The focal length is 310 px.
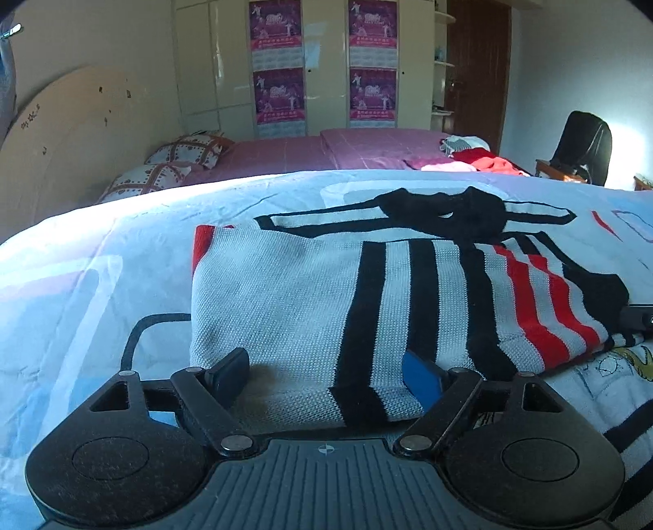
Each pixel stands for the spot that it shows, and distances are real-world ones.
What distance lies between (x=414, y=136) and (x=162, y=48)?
186.2 cm

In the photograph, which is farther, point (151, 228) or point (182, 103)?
point (182, 103)

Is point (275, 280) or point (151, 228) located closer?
point (275, 280)

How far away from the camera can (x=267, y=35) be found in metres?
1.729

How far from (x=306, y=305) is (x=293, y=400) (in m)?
0.069

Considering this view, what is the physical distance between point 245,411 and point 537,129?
3618 millimetres

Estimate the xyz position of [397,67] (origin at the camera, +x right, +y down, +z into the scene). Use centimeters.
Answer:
(59.0, -176.4, 201.7)

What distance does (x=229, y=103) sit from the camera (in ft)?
6.682

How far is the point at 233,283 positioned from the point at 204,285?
21 mm

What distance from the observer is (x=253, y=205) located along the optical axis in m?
0.325

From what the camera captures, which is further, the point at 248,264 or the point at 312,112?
the point at 312,112

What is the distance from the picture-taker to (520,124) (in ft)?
8.514

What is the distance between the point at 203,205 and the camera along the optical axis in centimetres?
33.4

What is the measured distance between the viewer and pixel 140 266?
244 mm

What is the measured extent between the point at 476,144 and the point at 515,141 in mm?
2158

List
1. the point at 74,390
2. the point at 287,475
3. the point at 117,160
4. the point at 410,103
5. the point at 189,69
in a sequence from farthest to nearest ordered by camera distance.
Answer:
the point at 410,103, the point at 189,69, the point at 117,160, the point at 74,390, the point at 287,475

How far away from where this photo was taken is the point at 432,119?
99.57 inches

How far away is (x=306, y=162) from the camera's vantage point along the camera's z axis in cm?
138.4

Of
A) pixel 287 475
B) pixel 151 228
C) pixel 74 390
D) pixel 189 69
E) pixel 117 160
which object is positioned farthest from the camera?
pixel 189 69

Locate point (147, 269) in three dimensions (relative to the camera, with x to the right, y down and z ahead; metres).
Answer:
(-0.158, -0.011, 0.241)

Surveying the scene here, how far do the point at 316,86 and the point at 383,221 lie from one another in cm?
232.8

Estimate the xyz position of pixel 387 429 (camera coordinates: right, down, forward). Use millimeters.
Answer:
(29, 69, 131)

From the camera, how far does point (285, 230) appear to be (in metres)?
0.264
